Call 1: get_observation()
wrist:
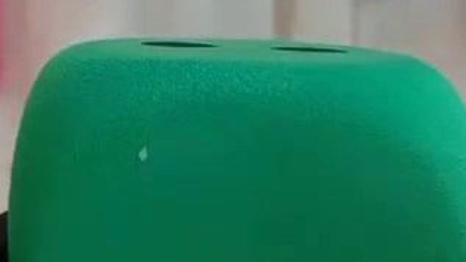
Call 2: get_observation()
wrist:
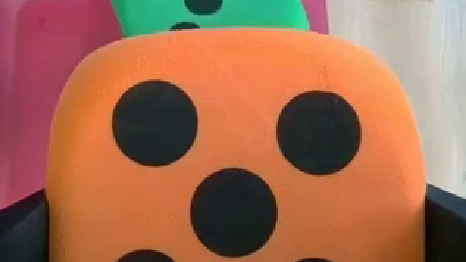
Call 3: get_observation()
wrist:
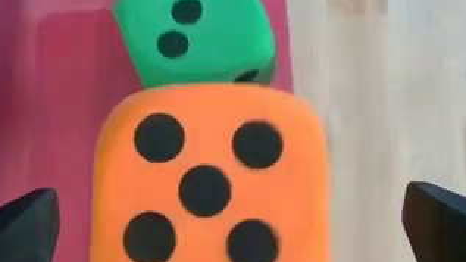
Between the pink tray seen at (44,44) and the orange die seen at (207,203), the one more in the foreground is the orange die.
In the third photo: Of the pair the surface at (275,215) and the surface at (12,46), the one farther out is the surface at (12,46).
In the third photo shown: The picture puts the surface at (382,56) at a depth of 0.342 metres.
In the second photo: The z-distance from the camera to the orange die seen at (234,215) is 0.094 metres.
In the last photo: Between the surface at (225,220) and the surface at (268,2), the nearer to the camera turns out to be the surface at (225,220).
